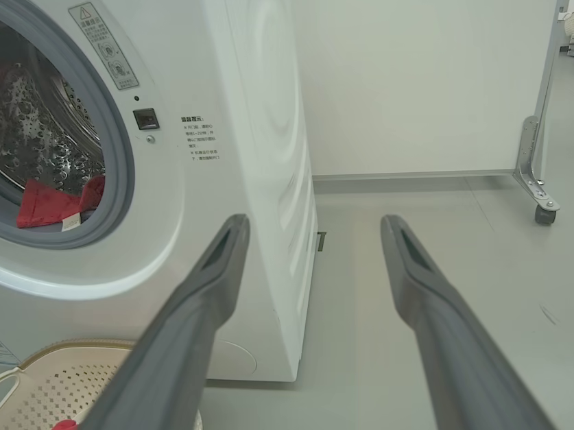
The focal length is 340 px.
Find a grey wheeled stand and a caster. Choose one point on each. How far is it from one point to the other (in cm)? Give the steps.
Grey wheeled stand: at (535, 186), depth ~ 87.9 cm
Caster: at (544, 217), depth ~ 81.2 cm
Difference across the image ~ 8.0 cm
Depth difference = 87.9 - 81.2 = 6.7 cm
Distance = sqrt(difference across the image**2 + depth difference**2) = sqrt(8.0**2 + 6.7**2) = 10.4 cm
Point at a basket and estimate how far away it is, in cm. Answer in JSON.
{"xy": [62, 378], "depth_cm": 50.5}
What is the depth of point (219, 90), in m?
0.30
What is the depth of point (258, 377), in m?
0.52
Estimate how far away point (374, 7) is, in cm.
76.0
